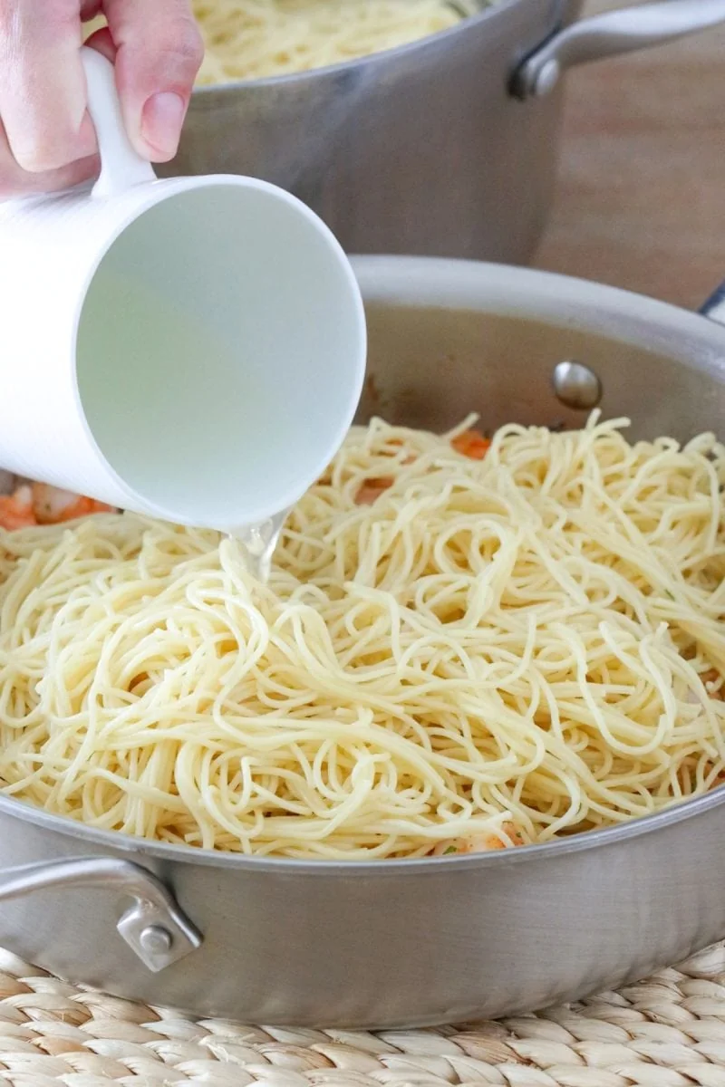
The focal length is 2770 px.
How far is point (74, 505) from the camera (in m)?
0.818
